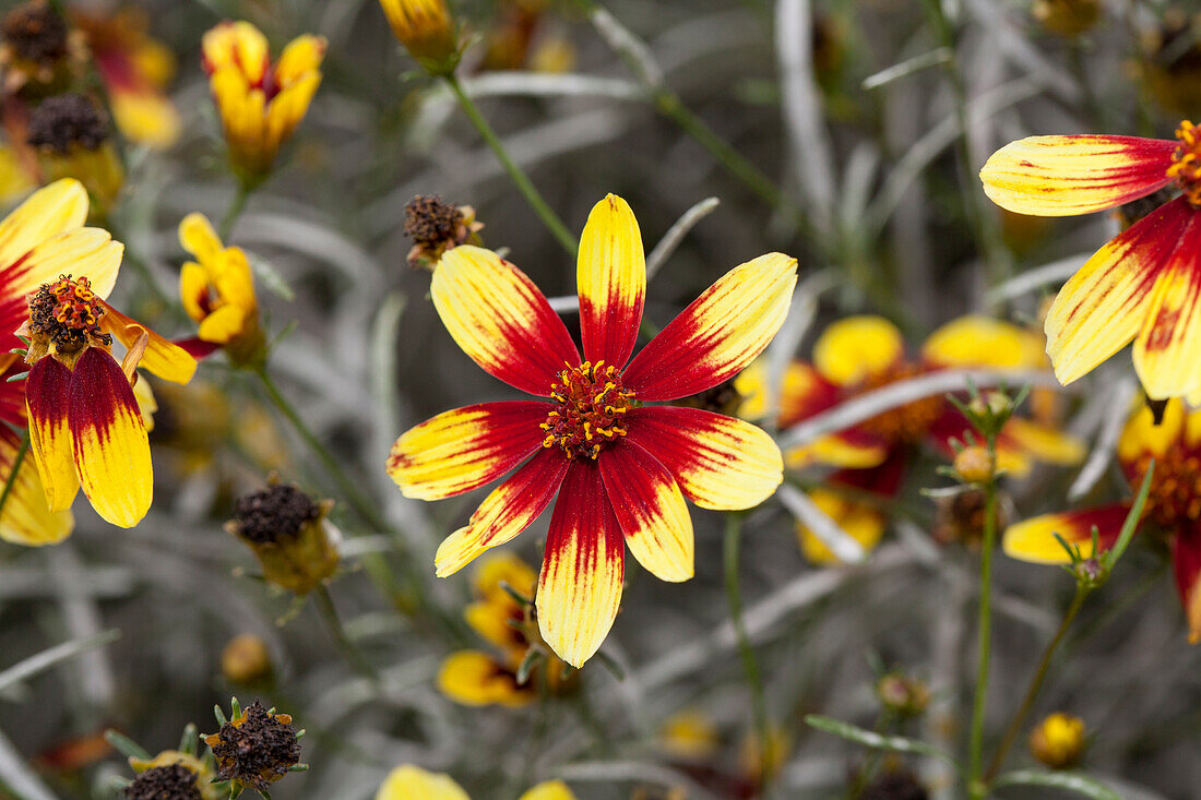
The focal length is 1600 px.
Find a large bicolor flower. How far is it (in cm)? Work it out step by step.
Pixel: (593, 421)
Opposite edges: (539, 628), (637, 224)
Apparent span = √((637 - 539)² + (628 - 224)²) = 416 px
Actual span ≈ 4.8 cm
Depth = focal length × actual span / apparent span = 1600 × 4.8 / 416 = 18.5 cm
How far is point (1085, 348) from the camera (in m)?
0.177
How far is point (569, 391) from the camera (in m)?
0.190
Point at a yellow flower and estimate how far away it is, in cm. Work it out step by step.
Pixel: (260, 92)
Opposite edges: (257, 181), (260, 32)
Apparent span = √((260 - 257)² + (181 - 32)²) = 149 px
Actual span ≈ 2.1 cm
Depth = focal length × actual span / apparent span = 1600 × 2.1 / 149 = 22.6 cm
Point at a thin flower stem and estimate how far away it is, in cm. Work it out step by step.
Pixel: (745, 646)
Opposite edges: (728, 514), (764, 792)
Apparent span = √((764 - 728)² + (792 - 514)²) = 280 px
Actual span ≈ 3.8 cm
Depth = focal length × actual span / apparent span = 1600 × 3.8 / 280 = 21.7 cm
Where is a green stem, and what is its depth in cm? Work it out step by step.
Pixel: (986, 637)
Opposite edges: (975, 797), (994, 440)
Apparent span = √((994 - 975)² + (797 - 440)²) = 358 px
Actual span ≈ 4.3 cm
Depth = focal length × actual span / apparent span = 1600 × 4.3 / 358 = 19.2 cm
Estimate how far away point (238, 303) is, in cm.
19.9
